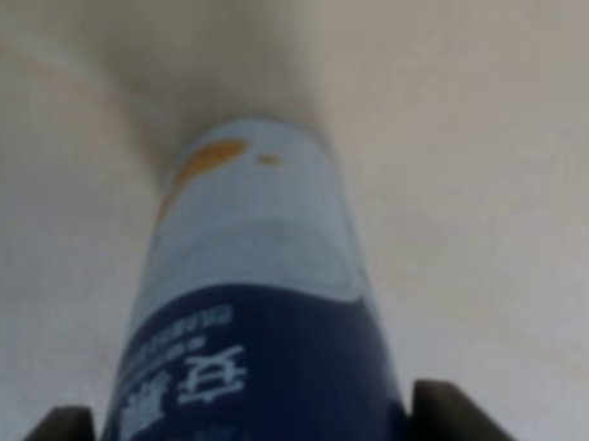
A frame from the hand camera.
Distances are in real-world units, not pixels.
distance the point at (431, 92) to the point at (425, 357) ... 0.09 metres.
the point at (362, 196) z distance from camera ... 0.23 metres.
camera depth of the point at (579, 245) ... 0.24 metres.
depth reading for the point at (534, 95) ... 0.22 metres.
